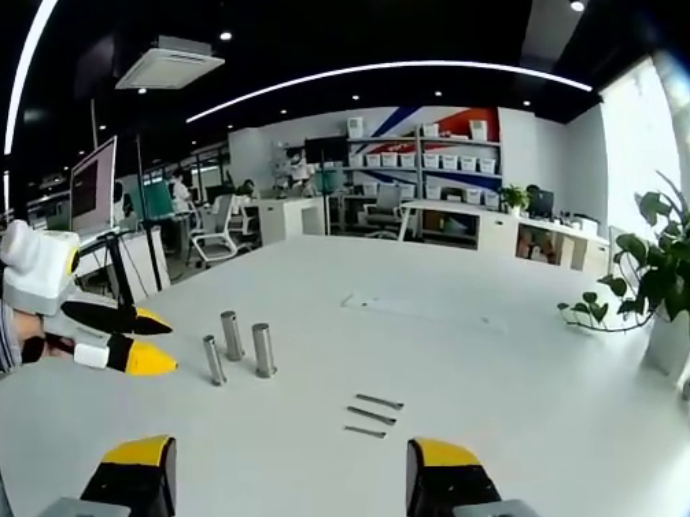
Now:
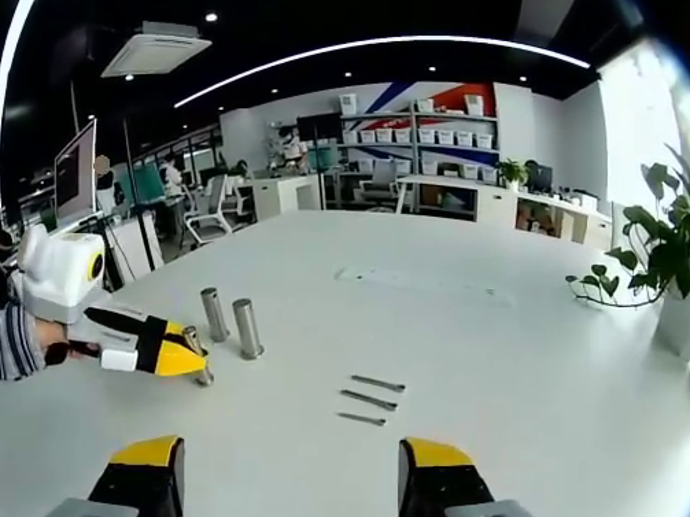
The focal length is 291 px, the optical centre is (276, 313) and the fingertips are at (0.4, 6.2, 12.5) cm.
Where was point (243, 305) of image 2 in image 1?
[261, 329]
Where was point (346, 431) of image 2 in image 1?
[350, 444]
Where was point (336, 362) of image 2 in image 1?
[341, 381]
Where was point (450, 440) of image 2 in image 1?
[456, 442]
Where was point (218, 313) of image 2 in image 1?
[236, 334]
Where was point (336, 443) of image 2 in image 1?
[341, 455]
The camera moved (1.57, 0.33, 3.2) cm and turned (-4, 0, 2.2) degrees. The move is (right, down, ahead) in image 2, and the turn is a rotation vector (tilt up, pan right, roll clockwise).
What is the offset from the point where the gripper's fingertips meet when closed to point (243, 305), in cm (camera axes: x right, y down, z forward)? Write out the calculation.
In image 1: (261, 329)
Lens distortion: small
Corrected for the turn = (261, 329) rotated by (4, 0, -2.2) degrees = (261, 309)
Parallax in x = 261 − 243 = 18 px
Pixels from centre = 261 − 276 = -15 px
Depth = (focal length × move right − pixels from centre × move ahead) ÷ parallax = (291 × 1.57 − (-15) × 3.2) ÷ 18 = (456.87 − (-48)) ÷ 18 = 504.87 ÷ 18 = 28.0 cm
Right of the camera = (x − centre x) × depth ÷ focal length = (243 − 276) × 28.0 ÷ 291 = -3.2 cm
Down from the camera = (y − centre y) × depth ÷ focal length = (305 − 313) × 28.0 ÷ 291 = -0.8 cm
Offset = (right, down, depth) − fingertips = (-3.2, -0.8, 28.0) − (0.4, 6.2, 12.5) = (-3.6, -7.0, 15.5) cm
Would the fingertips close on that exact spot? no
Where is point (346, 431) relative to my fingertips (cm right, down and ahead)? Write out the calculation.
In image 1: (350, 444)
Lens distortion: too large to triangulate
Estimated depth ≈ 21.3 cm
Right of the camera ≈ 5.6 cm
Down from the camera ≈ 9.4 cm
Offset = (right, down, depth) − fingertips = (5.6, 9.4, 21.3) − (0.4, 6.2, 12.5) = (5.2, 3.2, 8.8) cm
Would the fingertips close on that exact spot? no
